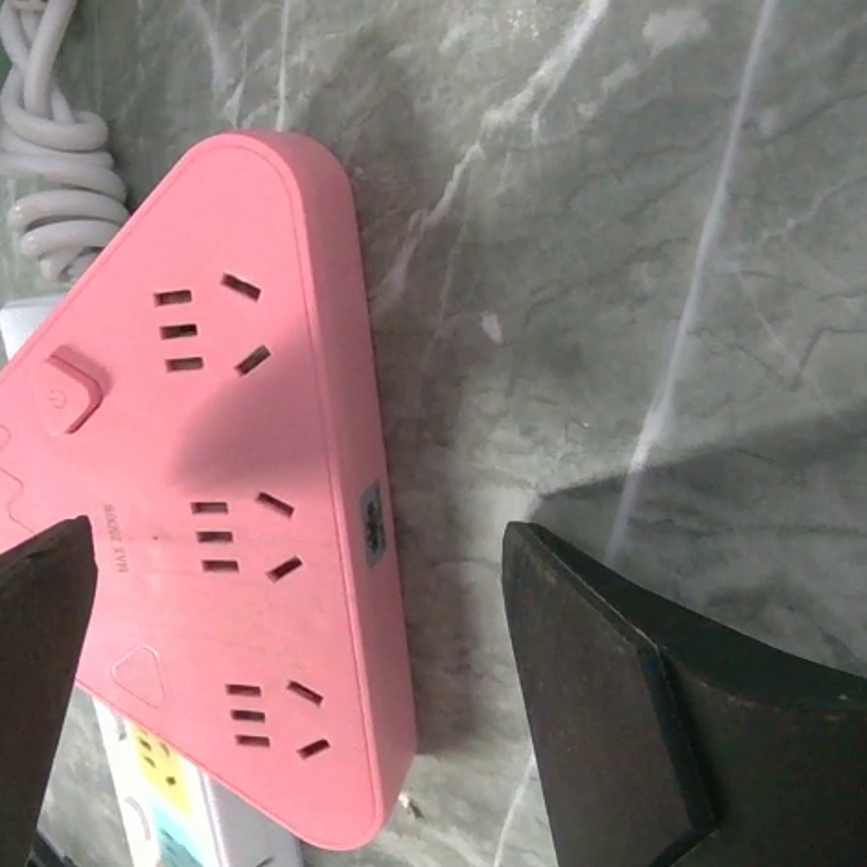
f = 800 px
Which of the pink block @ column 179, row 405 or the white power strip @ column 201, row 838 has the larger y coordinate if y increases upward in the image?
the pink block
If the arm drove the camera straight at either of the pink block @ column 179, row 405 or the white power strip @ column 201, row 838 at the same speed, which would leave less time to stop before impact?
the pink block
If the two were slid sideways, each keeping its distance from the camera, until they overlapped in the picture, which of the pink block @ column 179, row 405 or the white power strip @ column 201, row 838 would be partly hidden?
the white power strip
